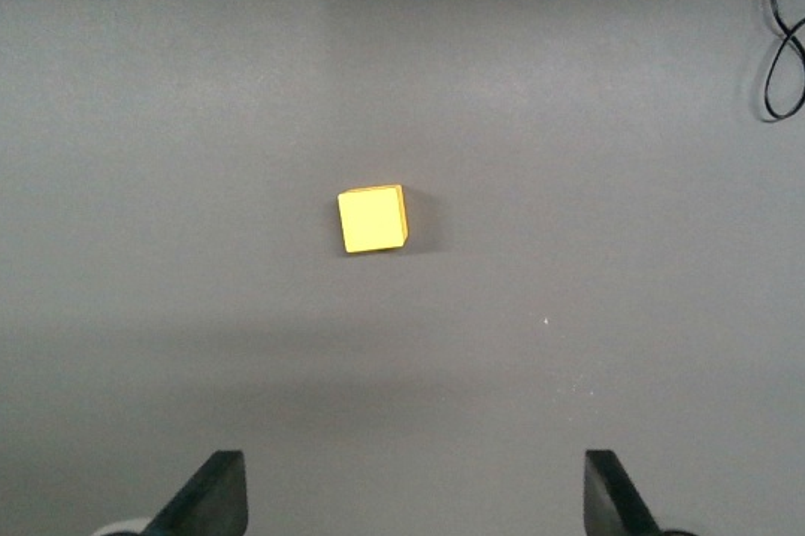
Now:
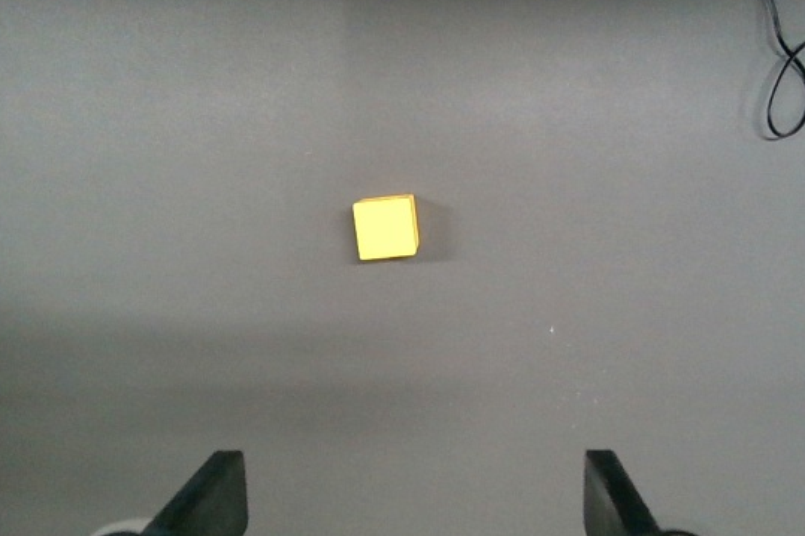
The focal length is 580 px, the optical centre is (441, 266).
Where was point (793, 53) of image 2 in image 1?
[791, 31]
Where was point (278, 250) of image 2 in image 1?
[263, 243]
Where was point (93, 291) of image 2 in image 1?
[75, 290]
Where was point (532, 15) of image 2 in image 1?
out of view
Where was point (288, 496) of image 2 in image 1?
[280, 495]
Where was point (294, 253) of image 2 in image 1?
[280, 246]
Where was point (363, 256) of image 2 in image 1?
[350, 248]
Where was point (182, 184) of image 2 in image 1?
[164, 178]
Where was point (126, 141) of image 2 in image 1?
[105, 134]
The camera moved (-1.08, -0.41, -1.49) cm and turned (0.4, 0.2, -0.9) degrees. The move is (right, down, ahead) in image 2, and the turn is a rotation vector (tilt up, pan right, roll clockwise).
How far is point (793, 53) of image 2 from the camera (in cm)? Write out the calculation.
Same point in image 1: (791, 31)
Lens distortion: small
Without the rotation = (791, 31) rotated by (-0.4, -0.2, 0.9) degrees = (791, 42)
Shift in y = 42 - 53 = -11 px
Pixels from centre = 42 - 266 = -224 px
Depth = (focal length × move down - pixels from centre × move ahead) / shift = (580 × (-0.41) - (-224) × (-1.49)) / (-11) = (-237.8 - 333.76) / (-11) = -571.56 / (-11) = 52.0 cm
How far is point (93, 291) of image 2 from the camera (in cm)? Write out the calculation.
Same point in image 1: (75, 290)
Lens distortion: small
Without the rotation = (75, 290) rotated by (-0.4, -0.2, 0.9) degrees = (72, 288)
Shift in x = 72 - 93 = -21 px
Pixels from centre = 72 - 441 = -369 px
Depth = (focal length × move right - pixels from centre × move ahead) / shift = (580 × (-1.08) - (-369) × (-1.49)) / (-21) = (-626.4 - 549.81) / (-21) = -1176.21 / (-21) = 56.0 cm
